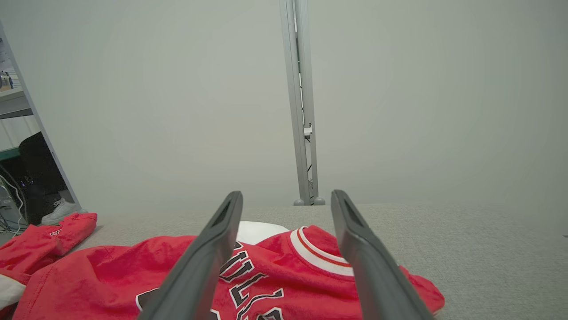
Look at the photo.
- Does point (159,190) fall at a range of less than 200 cm from the camera? Answer in JSON.
- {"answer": true}
- Is point (362,89) nearer than 30 cm to the camera or not? Answer in JSON.
- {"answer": false}
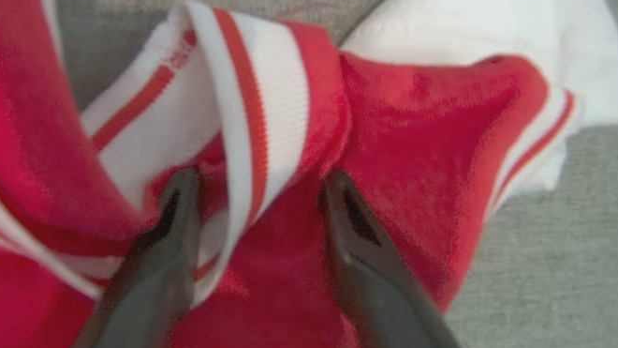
- Does point (591,276) fall at a range of less than 35 cm from the camera? Answer in JSON.
- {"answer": true}
- Is point (609,224) nearer than 20 cm to the camera or not? Answer in JSON.
- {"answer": true}
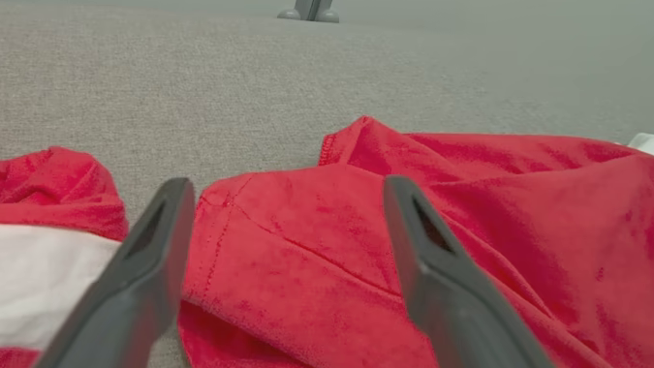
- Does point (196,17) fall at a range of less than 60 cm from the camera? Answer in JSON.
- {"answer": true}
- Is point (599,367) nearer than 40 cm to the camera or not? Answer in JSON.
- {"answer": true}
